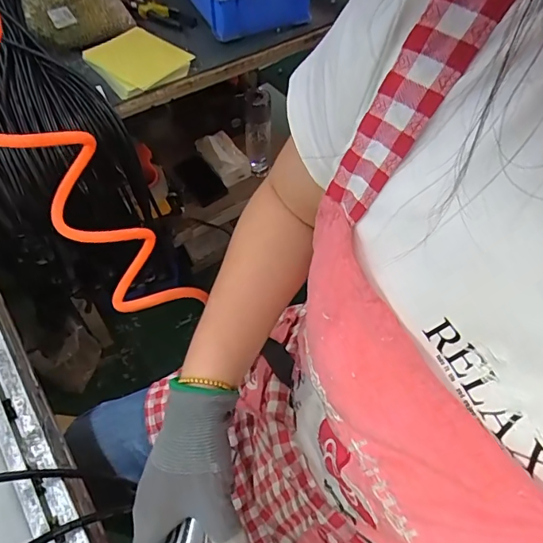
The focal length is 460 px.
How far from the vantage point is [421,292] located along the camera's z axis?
224mm

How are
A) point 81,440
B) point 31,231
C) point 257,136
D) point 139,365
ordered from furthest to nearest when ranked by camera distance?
point 139,365 → point 257,136 → point 31,231 → point 81,440

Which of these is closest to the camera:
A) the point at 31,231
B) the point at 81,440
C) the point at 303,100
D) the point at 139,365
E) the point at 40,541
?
the point at 303,100

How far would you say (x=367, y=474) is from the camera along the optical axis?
0.904ft

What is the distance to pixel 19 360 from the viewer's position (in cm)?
53.6

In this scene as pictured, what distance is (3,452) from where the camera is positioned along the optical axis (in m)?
0.45

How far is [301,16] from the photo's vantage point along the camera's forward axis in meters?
0.93

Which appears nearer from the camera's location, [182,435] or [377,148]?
[377,148]

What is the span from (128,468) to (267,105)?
86.4 cm

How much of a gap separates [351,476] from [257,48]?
79.1 cm

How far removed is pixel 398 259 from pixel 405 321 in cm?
3.2

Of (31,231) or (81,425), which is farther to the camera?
(31,231)

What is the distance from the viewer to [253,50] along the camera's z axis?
86.5 cm

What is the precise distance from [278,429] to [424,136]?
32.3cm

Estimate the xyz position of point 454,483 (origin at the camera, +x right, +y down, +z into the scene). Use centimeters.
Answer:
(8.9, 10.4, 22.7)

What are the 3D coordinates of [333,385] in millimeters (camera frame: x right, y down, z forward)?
(37, 68, 278)

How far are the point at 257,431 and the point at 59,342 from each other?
31.98 inches

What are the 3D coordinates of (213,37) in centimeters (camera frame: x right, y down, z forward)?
(-11.4, -45.7, 90.8)

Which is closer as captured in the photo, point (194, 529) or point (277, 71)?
point (194, 529)

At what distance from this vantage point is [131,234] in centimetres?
36.1

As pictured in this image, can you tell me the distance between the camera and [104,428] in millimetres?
596

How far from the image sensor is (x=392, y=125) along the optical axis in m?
0.22

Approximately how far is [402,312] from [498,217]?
66 mm
